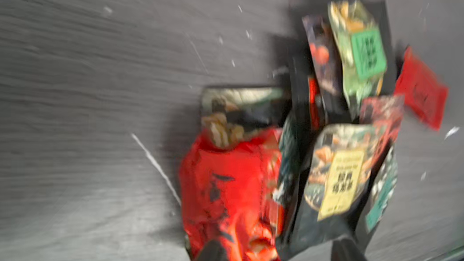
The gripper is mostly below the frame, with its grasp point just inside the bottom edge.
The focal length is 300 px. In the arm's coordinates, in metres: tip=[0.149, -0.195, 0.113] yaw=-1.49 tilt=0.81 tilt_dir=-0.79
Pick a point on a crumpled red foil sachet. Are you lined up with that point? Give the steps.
Crumpled red foil sachet: at (233, 193)
Spot straight below the gripper: (176, 196)
Gap right in the image ≈ 0.020 m
Gap up in the image ≈ 0.003 m
Image right, in the arm's axes = (cos(yaw), sin(yaw)) = (cos(-1.49), sin(-1.49)) = (0.081, -0.997)
Image up, in the arm's axes = (-sin(yaw), cos(yaw)) = (0.997, 0.081)
Move = gap right · image right + gap up · image up = 0.020 · (0.081, -0.997) + 0.003 · (0.997, 0.081) = (0.005, -0.020) m
Goal = tip + move = (0.149, -0.195) + (0.005, -0.020) = (0.154, -0.215) m
Distance to move = √(0.005² + (-0.020)²) = 0.021 m
Lined up (within 0.02 m)? 0.021 ≥ 0.02, so no
